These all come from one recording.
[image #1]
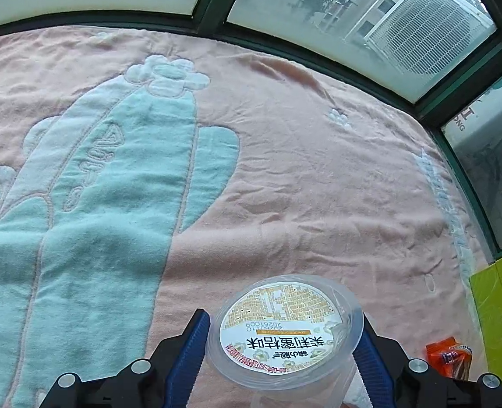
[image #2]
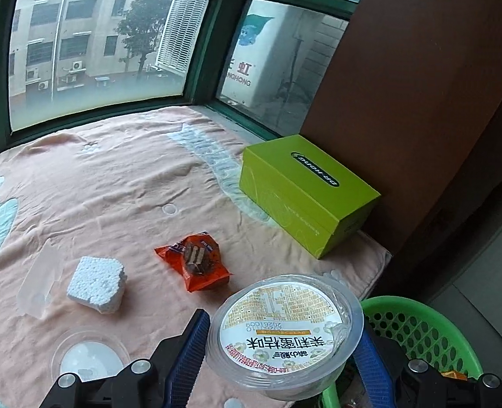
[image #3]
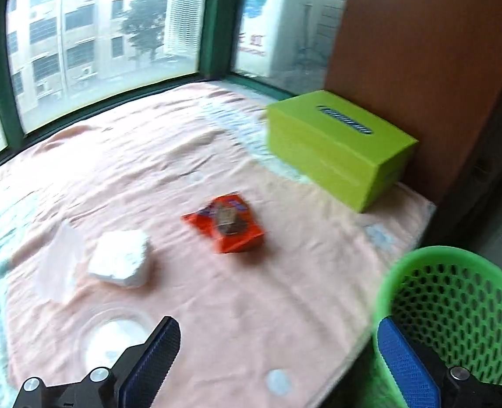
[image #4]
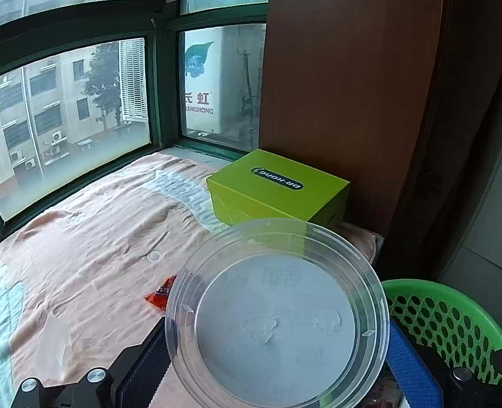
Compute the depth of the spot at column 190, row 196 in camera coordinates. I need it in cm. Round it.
Roughly 59 centimeters
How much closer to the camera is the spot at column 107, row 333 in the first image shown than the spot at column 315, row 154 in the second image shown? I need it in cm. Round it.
35 centimeters
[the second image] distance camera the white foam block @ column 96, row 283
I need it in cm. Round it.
Roughly 25 centimeters
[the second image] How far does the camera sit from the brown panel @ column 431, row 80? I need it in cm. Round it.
Roughly 33 centimeters
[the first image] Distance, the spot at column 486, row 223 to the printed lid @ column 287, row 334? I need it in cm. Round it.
Roughly 69 centimeters
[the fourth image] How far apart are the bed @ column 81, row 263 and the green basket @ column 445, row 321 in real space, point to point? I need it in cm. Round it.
Roughly 61 centimeters
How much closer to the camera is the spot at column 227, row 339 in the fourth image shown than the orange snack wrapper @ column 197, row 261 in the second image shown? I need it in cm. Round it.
20 centimeters
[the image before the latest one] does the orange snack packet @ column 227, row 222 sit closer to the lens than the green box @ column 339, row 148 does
Yes
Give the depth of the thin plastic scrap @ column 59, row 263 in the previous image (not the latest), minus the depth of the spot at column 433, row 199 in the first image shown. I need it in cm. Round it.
-13 centimeters
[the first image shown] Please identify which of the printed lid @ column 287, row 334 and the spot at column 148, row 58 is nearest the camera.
The printed lid @ column 287, row 334
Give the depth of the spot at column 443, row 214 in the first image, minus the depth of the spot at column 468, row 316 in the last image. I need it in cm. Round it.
12 centimeters
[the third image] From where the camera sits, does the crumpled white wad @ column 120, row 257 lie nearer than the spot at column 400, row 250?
Yes
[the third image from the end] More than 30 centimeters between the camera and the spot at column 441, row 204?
Yes
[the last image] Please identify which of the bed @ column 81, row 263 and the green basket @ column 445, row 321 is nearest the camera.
The green basket
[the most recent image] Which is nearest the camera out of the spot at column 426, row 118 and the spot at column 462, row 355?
The spot at column 462, row 355
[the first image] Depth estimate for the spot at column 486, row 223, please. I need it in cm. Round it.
Roughly 49 centimeters
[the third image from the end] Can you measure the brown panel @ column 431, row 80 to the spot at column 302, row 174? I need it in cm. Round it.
Roughly 28 centimeters
